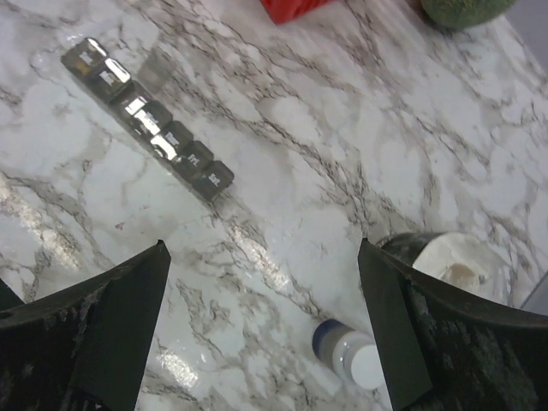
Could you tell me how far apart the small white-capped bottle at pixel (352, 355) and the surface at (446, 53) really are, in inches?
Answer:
Approx. 16.4 inches.
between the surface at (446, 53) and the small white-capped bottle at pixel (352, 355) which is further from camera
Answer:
The surface at (446, 53).
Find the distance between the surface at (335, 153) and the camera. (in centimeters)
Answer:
Approx. 40.4 centimeters.
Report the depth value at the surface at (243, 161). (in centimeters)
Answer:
Approx. 37.6 centimeters.
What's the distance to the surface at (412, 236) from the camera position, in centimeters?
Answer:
Approx. 34.7 centimeters.
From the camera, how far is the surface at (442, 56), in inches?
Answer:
Approx. 18.1 inches.
